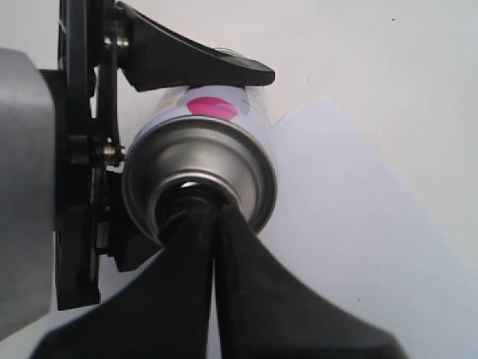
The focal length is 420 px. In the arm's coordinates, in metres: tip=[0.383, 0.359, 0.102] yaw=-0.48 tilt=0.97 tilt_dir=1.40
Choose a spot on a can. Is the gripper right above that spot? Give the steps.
Can: at (202, 151)
Spot straight below the gripper: (297, 319)
Offset right in the picture ≈ -0.004 m
Offset up in the picture ≈ 0.036 m
Picture right, in the arm's axes = (cos(yaw), sin(yaw)) = (cos(-0.48), sin(-0.48)) = (0.887, -0.462)
Picture up, in the arm's axes = (-sin(yaw), cos(yaw)) = (0.462, 0.887)
Move = offset right · picture right + offset up · picture up = -0.004 · (0.887, -0.462) + 0.036 · (0.462, 0.887) = (0.013, 0.034) m
New position = tip + move = (0.383, 0.359) + (0.013, 0.034) = (0.396, 0.393) m
Length of the move = √(0.013² + 0.034²) = 0.036 m
Lined up (within 0.02 m)? 0.036 ≥ 0.02, so no
